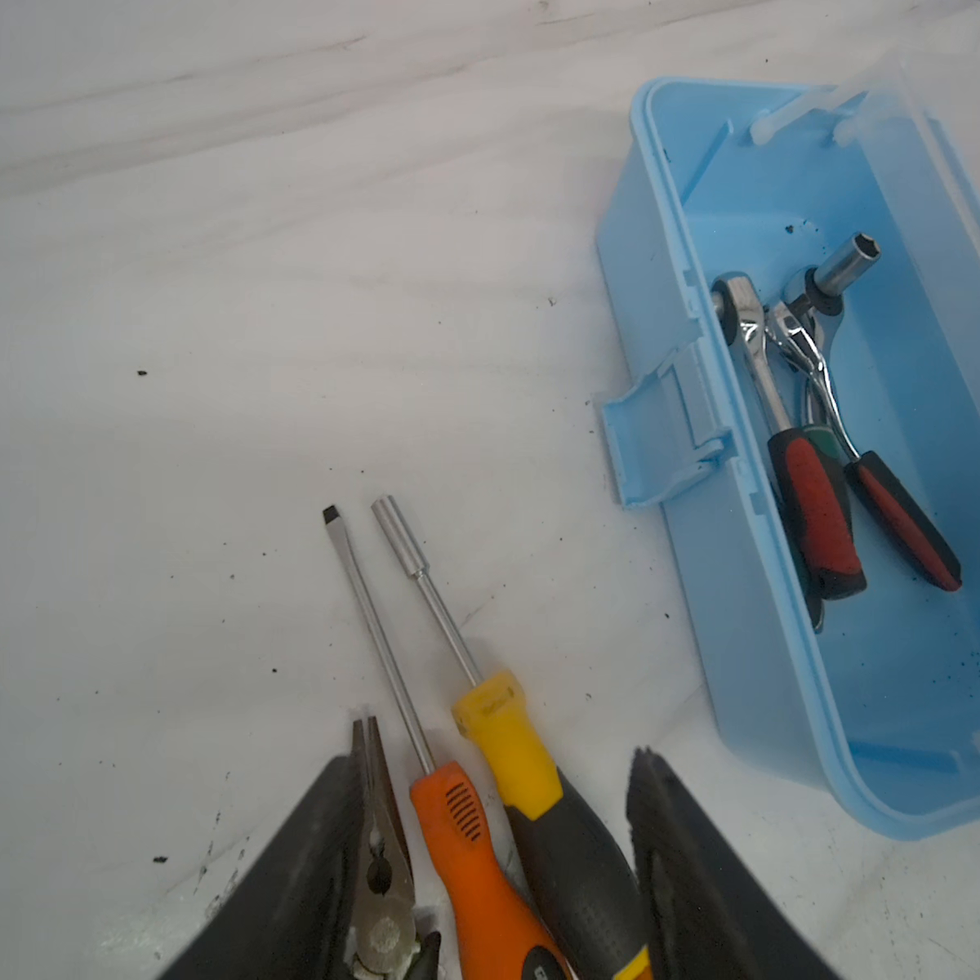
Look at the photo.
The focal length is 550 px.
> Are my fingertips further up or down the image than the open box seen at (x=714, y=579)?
Down
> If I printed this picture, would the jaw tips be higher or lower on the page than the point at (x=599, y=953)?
Higher
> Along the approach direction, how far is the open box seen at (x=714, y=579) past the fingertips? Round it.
Roughly 11 centimeters
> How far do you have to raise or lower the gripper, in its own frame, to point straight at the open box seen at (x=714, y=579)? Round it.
4 centimeters down
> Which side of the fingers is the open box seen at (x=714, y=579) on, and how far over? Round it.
8 centimeters right
